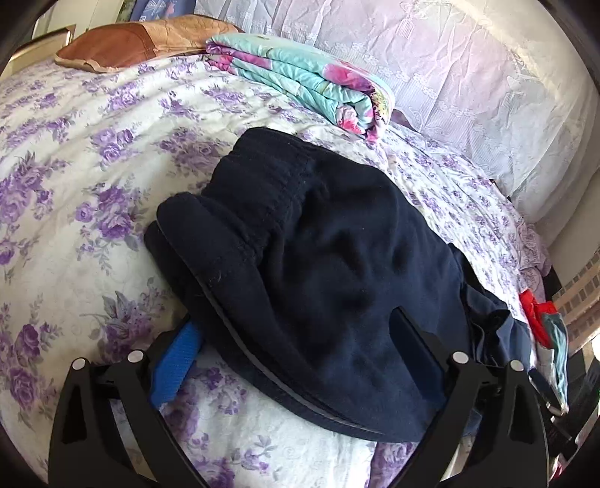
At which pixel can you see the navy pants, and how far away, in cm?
(330, 263), 11.4cm

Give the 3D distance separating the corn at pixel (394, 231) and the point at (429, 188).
I don't see any corn in this image.

